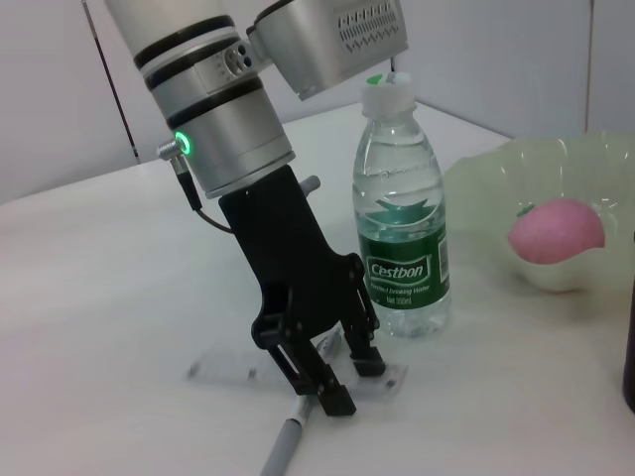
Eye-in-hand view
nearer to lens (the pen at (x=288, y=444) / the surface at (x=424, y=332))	the pen at (x=288, y=444)
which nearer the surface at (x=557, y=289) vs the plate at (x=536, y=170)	the surface at (x=557, y=289)
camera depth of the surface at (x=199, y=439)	38cm
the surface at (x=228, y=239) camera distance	61cm
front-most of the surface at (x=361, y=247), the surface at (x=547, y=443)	the surface at (x=547, y=443)
